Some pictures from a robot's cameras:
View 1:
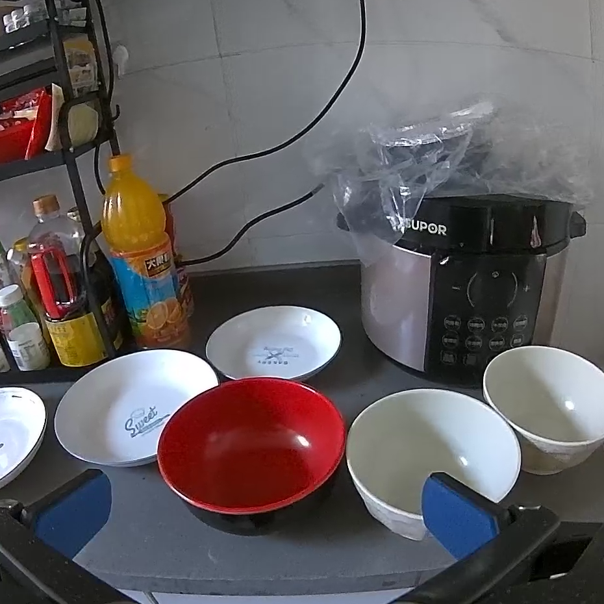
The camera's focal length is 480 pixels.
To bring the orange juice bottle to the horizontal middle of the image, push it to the right.
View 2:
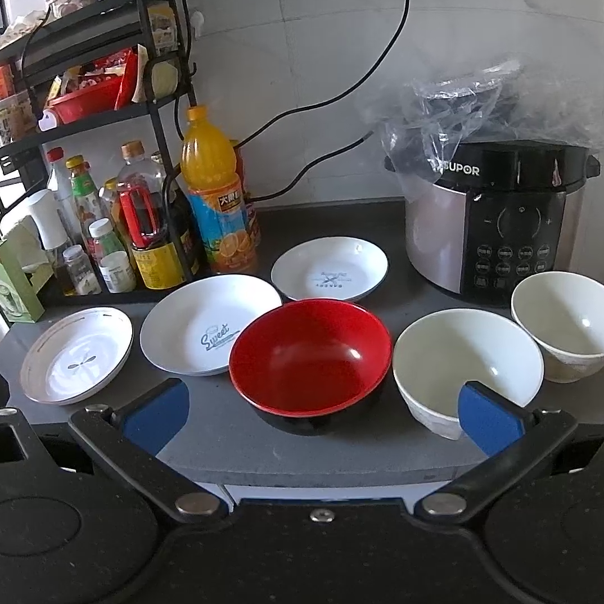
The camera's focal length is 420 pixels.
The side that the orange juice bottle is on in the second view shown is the left.
